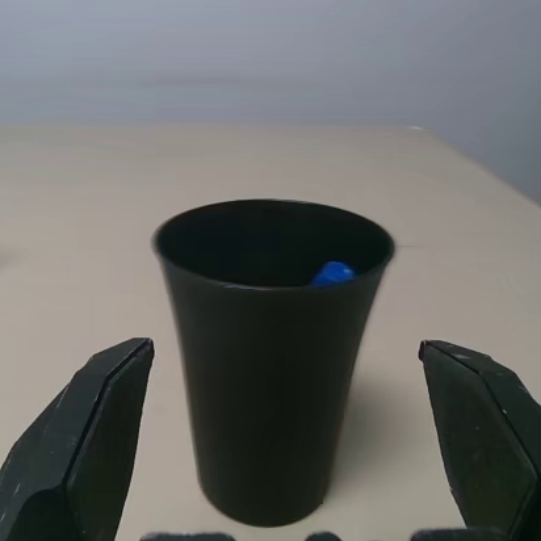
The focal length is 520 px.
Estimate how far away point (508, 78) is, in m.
1.317
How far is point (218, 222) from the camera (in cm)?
21.1
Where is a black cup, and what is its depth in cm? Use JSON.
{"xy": [272, 356], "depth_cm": 16.3}
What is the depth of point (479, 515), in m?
0.094
